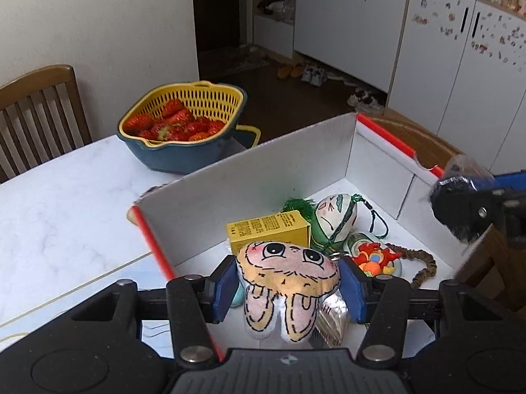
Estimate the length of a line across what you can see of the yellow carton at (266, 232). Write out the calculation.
Physical span ≈ 7.3 cm
Opposite edges: (227, 237), (310, 227)
Span in pixels = sqrt((310 - 227)^2 + (237 - 227)^2) = 84 px
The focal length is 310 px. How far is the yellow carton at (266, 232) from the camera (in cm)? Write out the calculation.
Distance = focal length * physical span / span in pixels = 310 * 7.3 / 84 = 26.9 cm
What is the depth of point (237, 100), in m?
0.460
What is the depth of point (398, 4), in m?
1.528
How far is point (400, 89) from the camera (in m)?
1.826
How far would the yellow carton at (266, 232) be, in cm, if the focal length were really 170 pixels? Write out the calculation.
Distance = focal length * physical span / span in pixels = 170 * 7.3 / 84 = 14.8 cm
